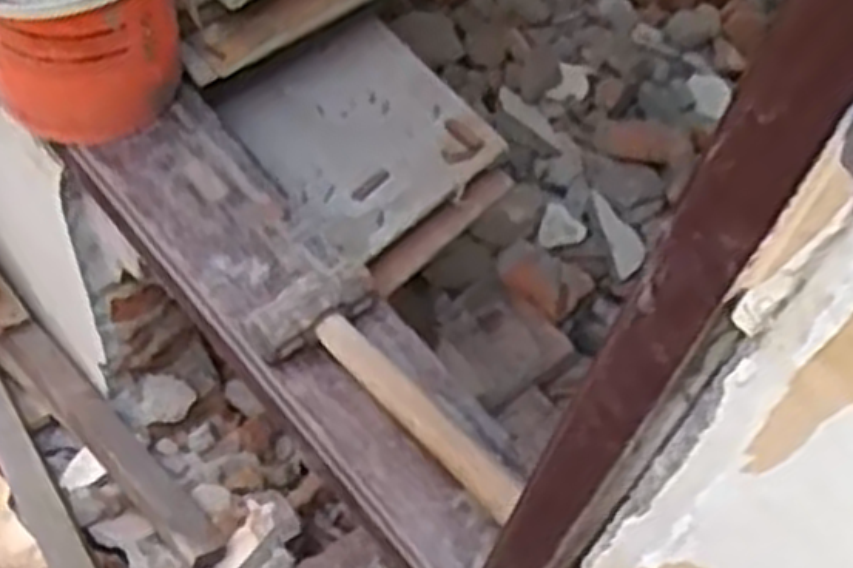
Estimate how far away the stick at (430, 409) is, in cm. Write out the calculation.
Edge pixels: (326, 316), (515, 506)
True span ≈ 20.1 cm
Span in pixels = √((515 − 326)² + (506 − 316)²) = 268 px
Focal length ≈ 1180 px
Distance from the camera = focal length × true span / span in pixels = 1180 × 20.1 / 268 = 88.5 cm
